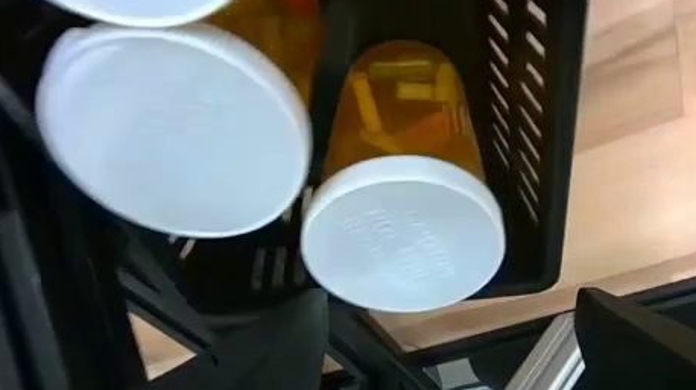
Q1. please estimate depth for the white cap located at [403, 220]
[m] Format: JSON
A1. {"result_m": 0.103}

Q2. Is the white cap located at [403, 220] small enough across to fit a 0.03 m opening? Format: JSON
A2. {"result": false}

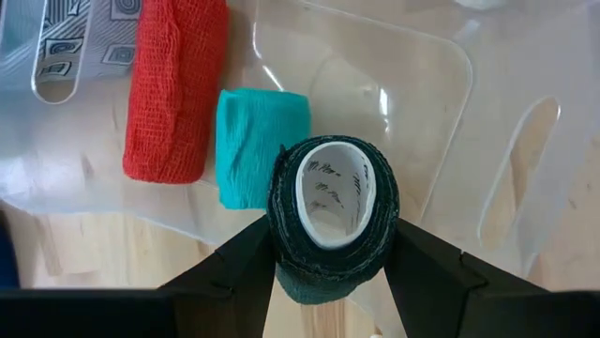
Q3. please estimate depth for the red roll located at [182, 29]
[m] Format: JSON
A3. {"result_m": 0.142}

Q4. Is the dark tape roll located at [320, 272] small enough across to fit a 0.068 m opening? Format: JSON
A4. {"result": true}

